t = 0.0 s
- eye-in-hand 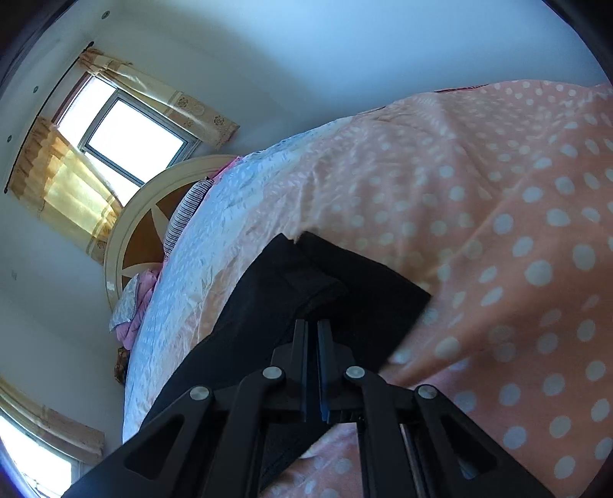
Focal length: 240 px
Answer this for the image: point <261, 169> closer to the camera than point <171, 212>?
yes
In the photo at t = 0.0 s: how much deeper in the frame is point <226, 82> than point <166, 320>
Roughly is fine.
32 inches
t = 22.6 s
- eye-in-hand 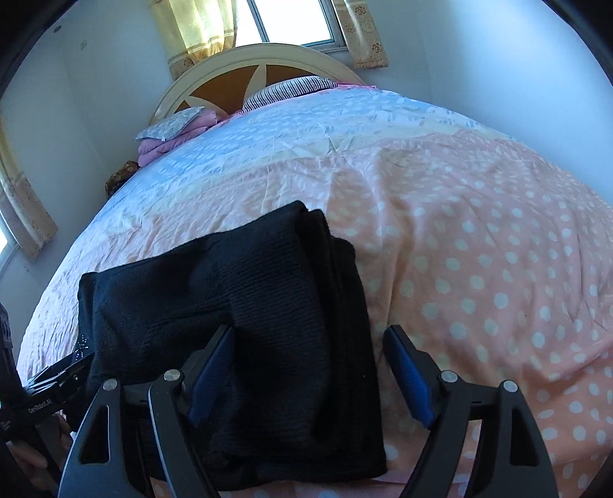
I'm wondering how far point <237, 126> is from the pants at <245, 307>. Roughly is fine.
40 inches
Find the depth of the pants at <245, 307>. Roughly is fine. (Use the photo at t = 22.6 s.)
4 inches
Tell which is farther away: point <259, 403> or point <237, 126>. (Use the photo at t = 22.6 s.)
point <237, 126>
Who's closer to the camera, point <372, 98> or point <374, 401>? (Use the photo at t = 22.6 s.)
point <374, 401>
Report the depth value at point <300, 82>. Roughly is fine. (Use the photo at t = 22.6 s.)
45 inches
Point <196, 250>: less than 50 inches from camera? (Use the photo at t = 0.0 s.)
yes
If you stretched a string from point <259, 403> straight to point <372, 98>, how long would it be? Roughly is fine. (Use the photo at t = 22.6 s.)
33 inches
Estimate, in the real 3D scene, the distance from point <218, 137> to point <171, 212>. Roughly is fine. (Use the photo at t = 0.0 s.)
27 inches
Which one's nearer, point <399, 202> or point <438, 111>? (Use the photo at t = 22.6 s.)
point <399, 202>
